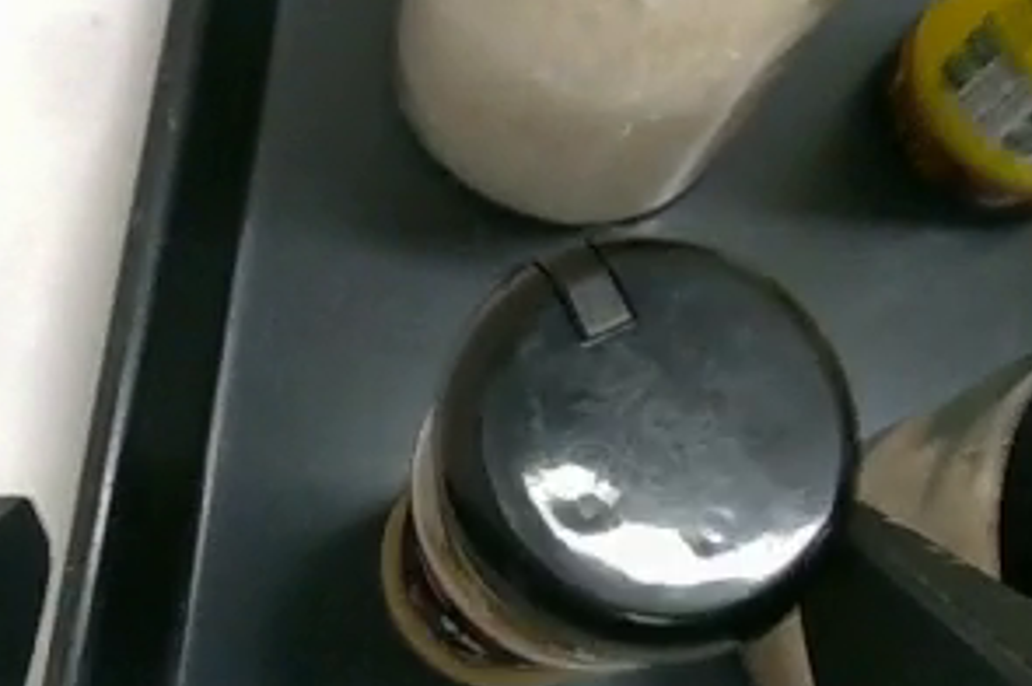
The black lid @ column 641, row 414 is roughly 38 mm across.
